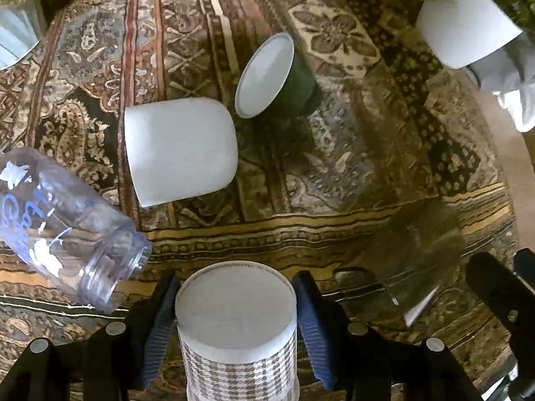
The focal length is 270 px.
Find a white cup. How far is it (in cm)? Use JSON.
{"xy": [181, 143], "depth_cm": 14.8}
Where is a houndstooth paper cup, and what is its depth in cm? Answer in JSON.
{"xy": [235, 310], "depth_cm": 9.8}
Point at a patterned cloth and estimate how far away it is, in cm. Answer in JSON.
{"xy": [168, 23], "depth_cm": 24.0}
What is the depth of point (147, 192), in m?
0.15
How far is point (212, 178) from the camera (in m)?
0.17
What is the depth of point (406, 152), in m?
0.23
